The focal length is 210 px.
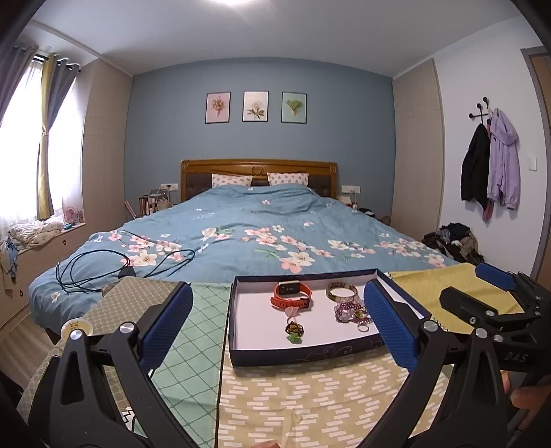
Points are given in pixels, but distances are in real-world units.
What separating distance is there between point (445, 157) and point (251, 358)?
2.272m

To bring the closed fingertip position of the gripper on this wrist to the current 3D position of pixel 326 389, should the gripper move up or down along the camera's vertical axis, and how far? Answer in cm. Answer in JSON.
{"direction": "down", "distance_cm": 15.0}

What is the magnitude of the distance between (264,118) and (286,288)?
2.302 m

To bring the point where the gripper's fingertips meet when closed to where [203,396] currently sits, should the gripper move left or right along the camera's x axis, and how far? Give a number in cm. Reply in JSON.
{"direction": "left", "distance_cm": 7.8}

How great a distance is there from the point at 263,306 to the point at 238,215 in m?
0.867

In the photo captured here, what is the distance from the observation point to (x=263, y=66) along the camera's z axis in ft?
6.865

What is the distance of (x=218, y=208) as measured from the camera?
1505mm

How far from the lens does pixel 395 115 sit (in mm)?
2280

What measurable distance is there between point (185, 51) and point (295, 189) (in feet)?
7.007

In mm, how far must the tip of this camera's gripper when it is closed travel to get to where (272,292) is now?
267

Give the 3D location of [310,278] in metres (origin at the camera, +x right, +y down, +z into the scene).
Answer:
(0.063, 0.109, 0.397)

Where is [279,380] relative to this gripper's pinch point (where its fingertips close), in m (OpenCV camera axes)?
(0.002, 0.144, 0.061)

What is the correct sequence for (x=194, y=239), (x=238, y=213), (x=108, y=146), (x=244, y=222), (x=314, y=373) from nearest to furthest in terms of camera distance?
(x=314, y=373)
(x=194, y=239)
(x=244, y=222)
(x=238, y=213)
(x=108, y=146)

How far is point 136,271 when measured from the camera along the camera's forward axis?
0.587 meters

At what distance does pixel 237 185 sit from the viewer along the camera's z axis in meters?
2.100

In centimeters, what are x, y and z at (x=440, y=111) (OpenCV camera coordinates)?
(165.4, -112.4, 144.5)

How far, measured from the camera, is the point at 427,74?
1456mm

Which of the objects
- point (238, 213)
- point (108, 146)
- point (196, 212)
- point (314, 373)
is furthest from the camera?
point (108, 146)

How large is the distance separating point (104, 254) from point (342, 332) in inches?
33.61

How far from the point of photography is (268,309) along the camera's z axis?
327mm

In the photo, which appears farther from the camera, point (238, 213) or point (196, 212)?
point (196, 212)

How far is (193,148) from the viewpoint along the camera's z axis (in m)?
2.276

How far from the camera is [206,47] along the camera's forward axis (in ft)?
5.555

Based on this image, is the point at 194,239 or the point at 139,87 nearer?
the point at 194,239

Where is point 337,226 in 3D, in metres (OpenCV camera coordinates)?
(0.354, 0.029, 1.234)

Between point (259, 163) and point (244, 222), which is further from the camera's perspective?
point (259, 163)

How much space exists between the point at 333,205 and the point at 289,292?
5.268ft
